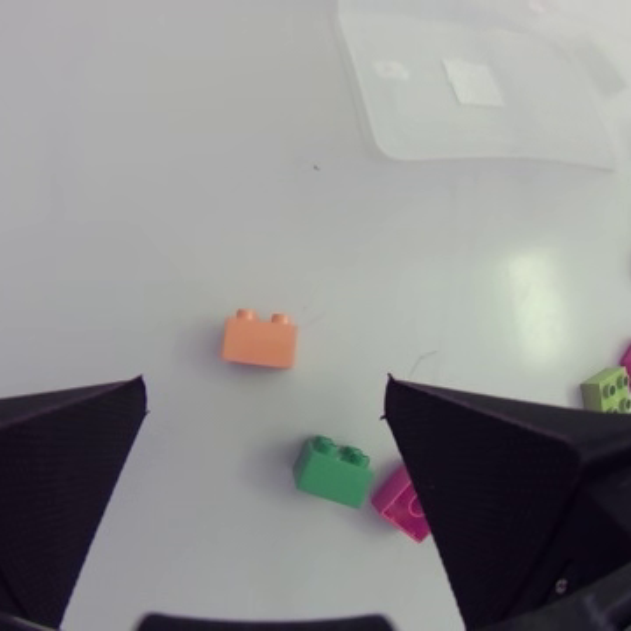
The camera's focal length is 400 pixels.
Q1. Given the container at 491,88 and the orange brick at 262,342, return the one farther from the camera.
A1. the container

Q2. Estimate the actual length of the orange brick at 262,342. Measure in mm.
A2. roughly 31 mm

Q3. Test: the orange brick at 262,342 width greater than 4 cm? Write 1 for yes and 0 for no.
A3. 0

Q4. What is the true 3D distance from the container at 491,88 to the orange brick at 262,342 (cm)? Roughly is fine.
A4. roughly 24 cm

